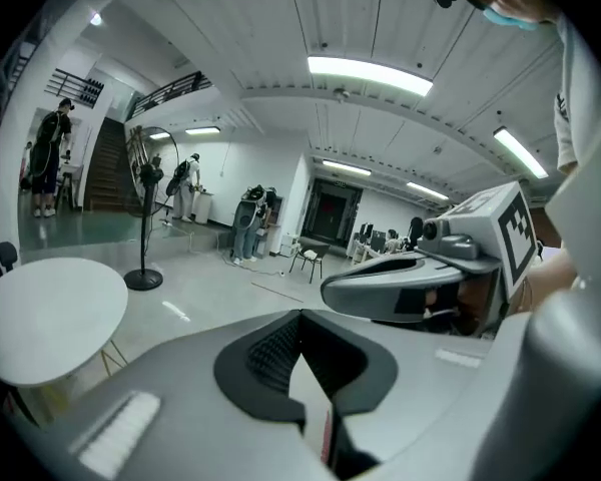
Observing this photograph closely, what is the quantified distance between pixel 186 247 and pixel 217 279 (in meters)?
0.91

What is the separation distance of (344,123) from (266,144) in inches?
70.96

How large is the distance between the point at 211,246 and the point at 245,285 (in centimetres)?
134.7

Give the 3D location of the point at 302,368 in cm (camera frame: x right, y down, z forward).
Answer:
(1.0, 90.8, 88.9)

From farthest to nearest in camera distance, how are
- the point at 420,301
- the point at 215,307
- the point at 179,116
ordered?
the point at 179,116
the point at 215,307
the point at 420,301

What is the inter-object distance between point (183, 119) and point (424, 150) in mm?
5752

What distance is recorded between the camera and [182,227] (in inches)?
94.11

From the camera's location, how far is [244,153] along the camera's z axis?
3249 millimetres

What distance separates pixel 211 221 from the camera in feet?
11.64

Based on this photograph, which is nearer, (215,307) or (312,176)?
(215,307)

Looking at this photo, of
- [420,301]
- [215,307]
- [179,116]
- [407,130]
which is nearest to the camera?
[420,301]

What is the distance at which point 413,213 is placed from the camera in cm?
416.2

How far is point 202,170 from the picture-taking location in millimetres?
3495

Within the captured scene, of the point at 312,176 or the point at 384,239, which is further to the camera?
the point at 312,176

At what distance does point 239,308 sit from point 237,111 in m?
3.67

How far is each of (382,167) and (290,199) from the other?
255.8 centimetres

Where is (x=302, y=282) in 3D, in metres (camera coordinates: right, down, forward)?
(0.024, 0.682, 2.419)

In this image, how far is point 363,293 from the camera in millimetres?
97

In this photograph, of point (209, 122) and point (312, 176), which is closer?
point (209, 122)

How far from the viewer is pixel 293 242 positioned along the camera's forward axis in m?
3.61

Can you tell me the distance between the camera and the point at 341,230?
4778 millimetres

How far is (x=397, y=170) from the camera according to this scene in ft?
11.06

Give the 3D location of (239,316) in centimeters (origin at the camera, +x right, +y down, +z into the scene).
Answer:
(-55.3, 69.6, 125.0)
